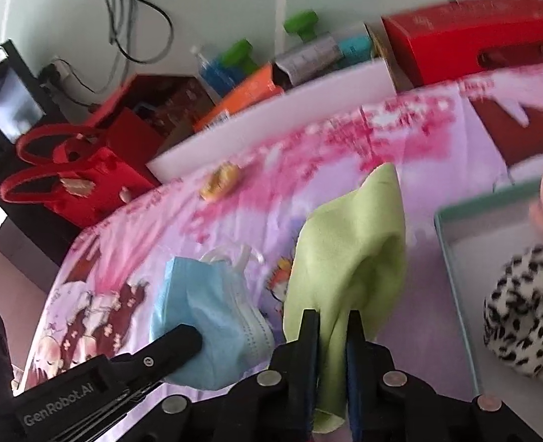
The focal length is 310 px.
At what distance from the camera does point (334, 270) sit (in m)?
0.111

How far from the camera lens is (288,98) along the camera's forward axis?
380 mm

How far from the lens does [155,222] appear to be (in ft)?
1.325

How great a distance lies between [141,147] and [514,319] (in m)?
0.560

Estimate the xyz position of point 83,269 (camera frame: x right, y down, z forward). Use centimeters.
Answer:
(-31.1, 7.1, 43.2)

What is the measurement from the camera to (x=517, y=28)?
0.881ft

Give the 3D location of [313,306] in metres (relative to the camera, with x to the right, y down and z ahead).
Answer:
(0.015, 0.033, 0.114)

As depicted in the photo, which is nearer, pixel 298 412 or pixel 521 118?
pixel 298 412

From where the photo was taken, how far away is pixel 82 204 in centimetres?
57.3

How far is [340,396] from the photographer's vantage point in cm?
9.0

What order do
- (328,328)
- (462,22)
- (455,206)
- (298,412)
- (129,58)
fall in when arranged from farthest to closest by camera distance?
(129,58)
(462,22)
(455,206)
(328,328)
(298,412)

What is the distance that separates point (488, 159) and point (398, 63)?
40.9 centimetres

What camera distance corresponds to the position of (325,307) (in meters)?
0.106

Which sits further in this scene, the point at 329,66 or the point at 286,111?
the point at 329,66

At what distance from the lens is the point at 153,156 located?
20.77 inches

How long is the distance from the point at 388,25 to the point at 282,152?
0.375 meters

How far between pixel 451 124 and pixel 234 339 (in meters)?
0.251

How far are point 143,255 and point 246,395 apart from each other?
0.322 metres

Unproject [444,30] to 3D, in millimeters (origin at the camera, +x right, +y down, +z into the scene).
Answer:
(222, -270, 315)

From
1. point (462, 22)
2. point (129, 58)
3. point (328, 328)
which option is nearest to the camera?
point (328, 328)

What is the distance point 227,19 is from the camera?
583 millimetres

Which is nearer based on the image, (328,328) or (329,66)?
(328,328)

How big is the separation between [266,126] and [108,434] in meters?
0.401
